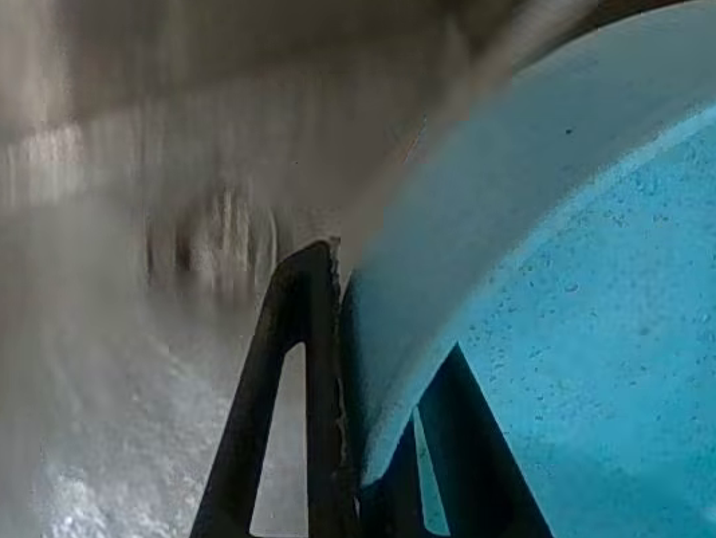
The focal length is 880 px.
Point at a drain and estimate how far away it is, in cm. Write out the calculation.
Position in the image: (216, 247)
Edge pixels: (199, 292), (230, 182)
Size in pixels = sqrt((230 - 199)^2 + (292 - 182)^2) = 114 px
Actual size ≈ 7.9 cm
Distance from the camera = focal length * actual size / size in pixels = 880 * 7.9 / 114 = 61.0 cm
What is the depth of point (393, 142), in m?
0.633
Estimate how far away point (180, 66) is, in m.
0.512
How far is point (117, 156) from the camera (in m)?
0.563
